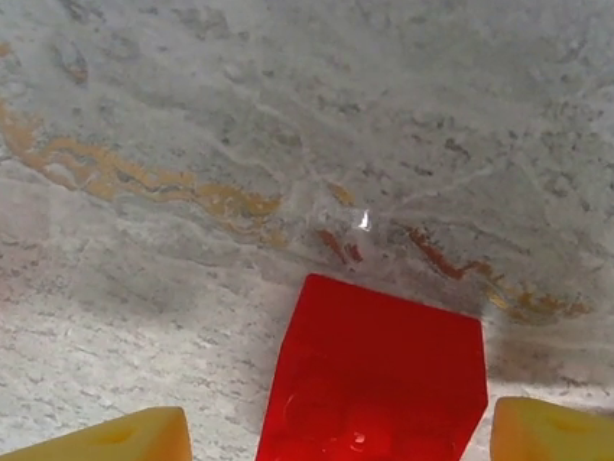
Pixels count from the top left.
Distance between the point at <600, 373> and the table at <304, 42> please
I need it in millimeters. 75 mm
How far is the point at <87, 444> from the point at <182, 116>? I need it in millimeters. 49 mm
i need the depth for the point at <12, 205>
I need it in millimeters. 106 mm
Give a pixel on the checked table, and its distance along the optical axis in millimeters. This photo doesn't show any checked table.
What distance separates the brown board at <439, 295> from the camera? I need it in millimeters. I'd need a view that shows the brown board, and this one doesn't.
